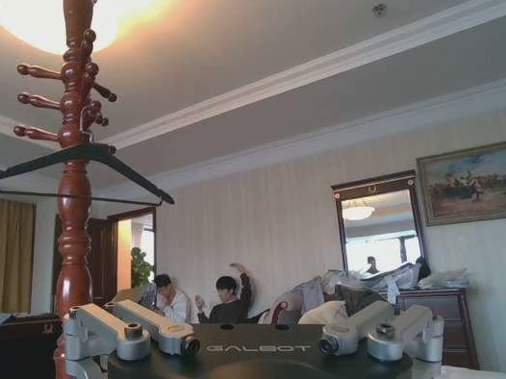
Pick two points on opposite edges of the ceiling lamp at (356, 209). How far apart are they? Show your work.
True size ≈ 28.3 cm
Edge pixels: (342, 209), (374, 209)
Size in pixels = 374 − 342 = 32 px
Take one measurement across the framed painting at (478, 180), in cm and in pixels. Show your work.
True size ≈ 59.9 cm
Edge pixels: (474, 148), (484, 220)
Size in pixels = √((484 − 474)² + (220 − 148)²) = 73 px
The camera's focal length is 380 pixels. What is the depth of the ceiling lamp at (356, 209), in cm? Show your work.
Depth = focal length × true size / size in pixels = 380 × 28.3 / 32 = 336.1 cm
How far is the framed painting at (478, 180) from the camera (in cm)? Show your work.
Depth = focal length × true size / size in pixels = 380 × 59.9 / 73 = 311.8 cm
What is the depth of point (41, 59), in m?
2.80
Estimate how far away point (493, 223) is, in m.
2.95
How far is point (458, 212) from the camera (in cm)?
308.8
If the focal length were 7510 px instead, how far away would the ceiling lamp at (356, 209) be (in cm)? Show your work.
Depth = focal length × true size / size in pixels = 7510 × 28.3 / 32 = 6641.7 cm
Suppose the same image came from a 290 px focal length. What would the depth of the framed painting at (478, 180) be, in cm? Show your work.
Depth = focal length × true size / size in pixels = 290 × 59.9 / 73 = 238.0 cm
